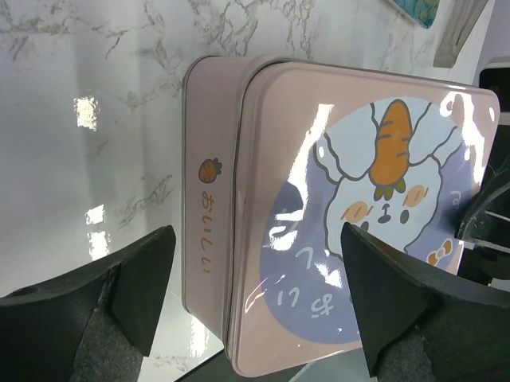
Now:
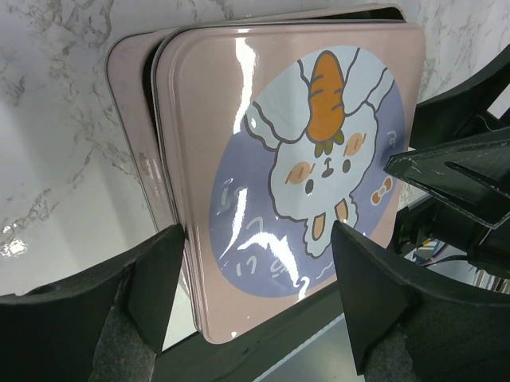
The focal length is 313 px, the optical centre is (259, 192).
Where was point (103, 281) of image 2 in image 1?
on the gripper
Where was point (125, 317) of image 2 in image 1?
on the gripper
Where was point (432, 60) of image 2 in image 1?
hidden
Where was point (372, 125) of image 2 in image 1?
moved
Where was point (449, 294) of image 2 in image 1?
on the gripper
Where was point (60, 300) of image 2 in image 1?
on the gripper
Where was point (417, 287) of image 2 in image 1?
on the gripper
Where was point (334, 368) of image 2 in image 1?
out of view
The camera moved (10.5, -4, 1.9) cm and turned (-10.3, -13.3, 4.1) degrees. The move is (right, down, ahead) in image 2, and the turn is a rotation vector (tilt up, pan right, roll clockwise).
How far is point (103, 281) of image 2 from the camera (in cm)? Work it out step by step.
Same point in image 1: it moves with the camera, so can't triangulate
Estimated depth: about 8.0 cm
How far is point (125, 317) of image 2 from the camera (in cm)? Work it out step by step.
Same point in image 1: it moves with the camera, so can't triangulate
Estimated depth: about 8.5 cm
